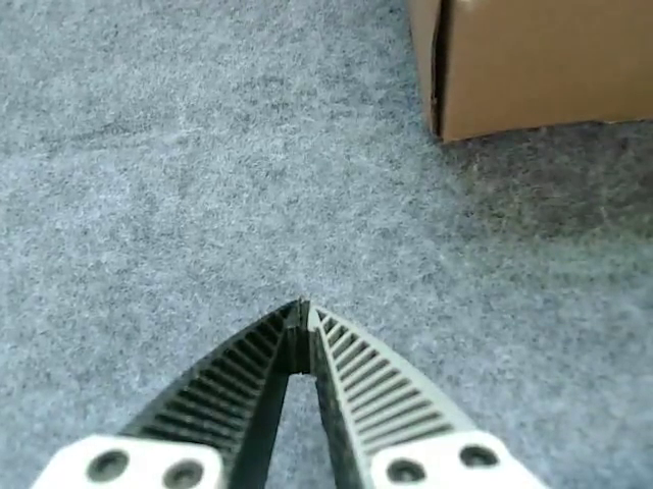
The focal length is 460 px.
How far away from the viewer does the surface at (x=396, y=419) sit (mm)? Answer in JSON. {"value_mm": 86}
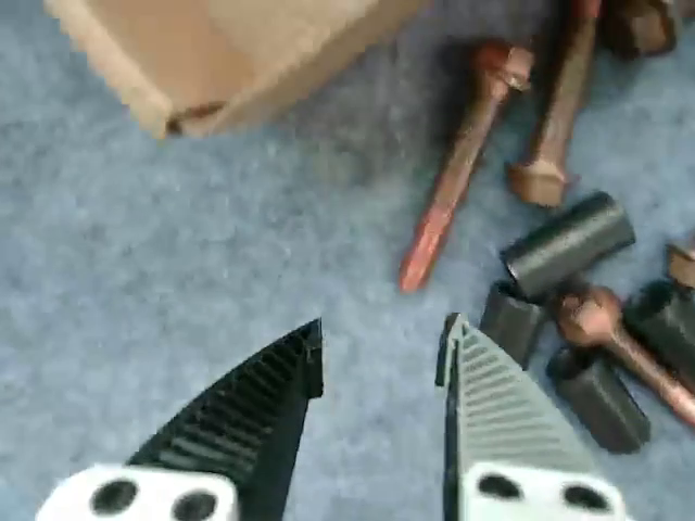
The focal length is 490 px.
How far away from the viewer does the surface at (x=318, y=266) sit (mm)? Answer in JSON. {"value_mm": 151}
